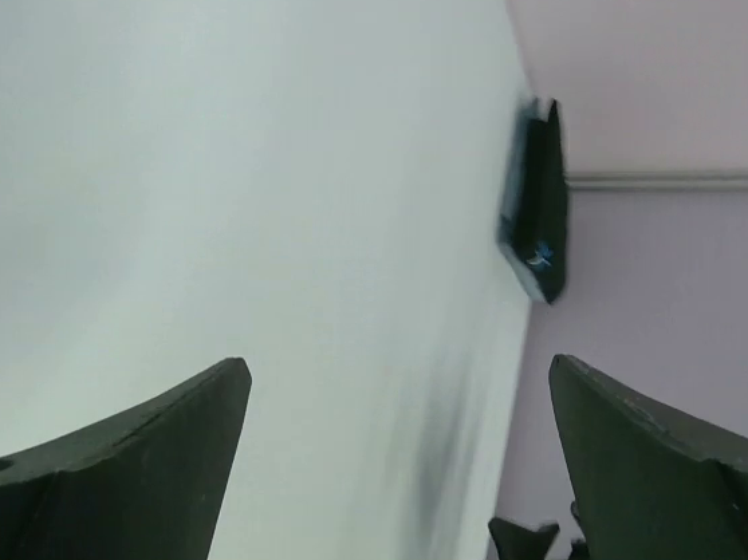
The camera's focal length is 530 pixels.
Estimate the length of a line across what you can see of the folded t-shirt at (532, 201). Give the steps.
Real span ~ 32.2 cm
Edges: (530, 298), (536, 97)
Span in pixels = sqrt((536 - 530)**2 + (298 - 97)**2) = 201 px
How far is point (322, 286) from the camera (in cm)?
34.9
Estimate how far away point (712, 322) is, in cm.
85.3
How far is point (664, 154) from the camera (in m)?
0.895
